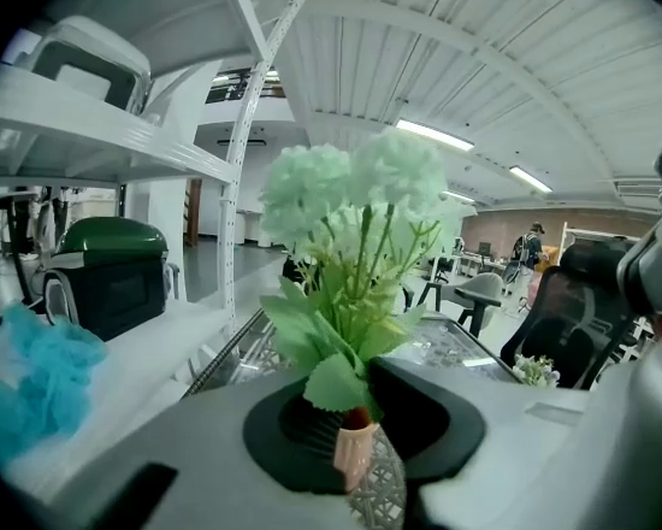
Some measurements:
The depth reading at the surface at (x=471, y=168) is 305 centimeters.
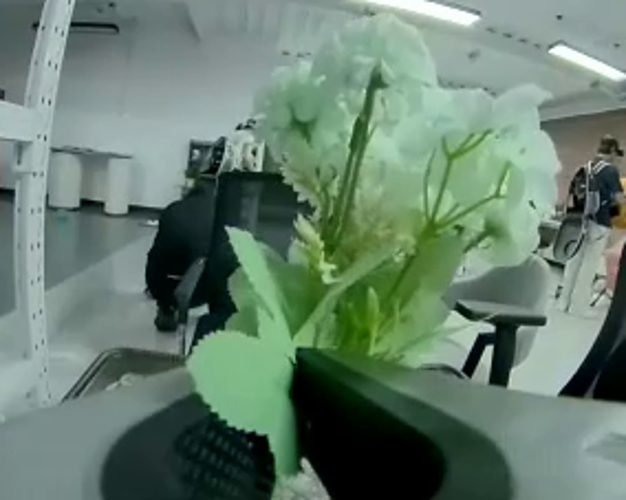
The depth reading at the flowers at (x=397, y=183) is 12 centimeters.
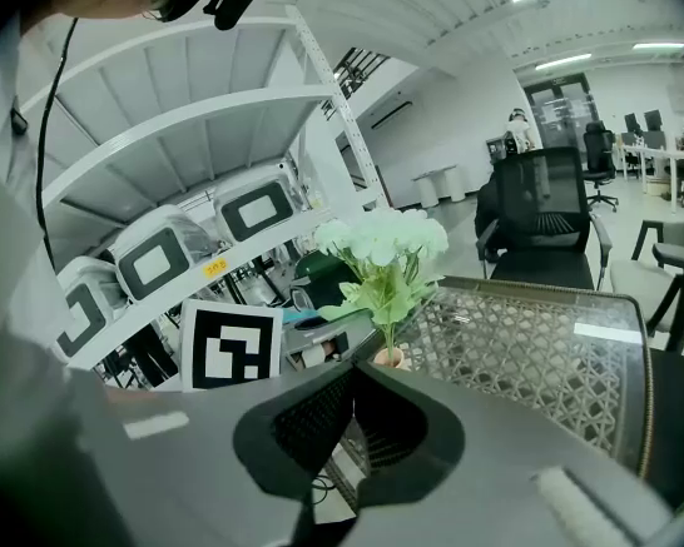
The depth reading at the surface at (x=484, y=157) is 268 centimeters.
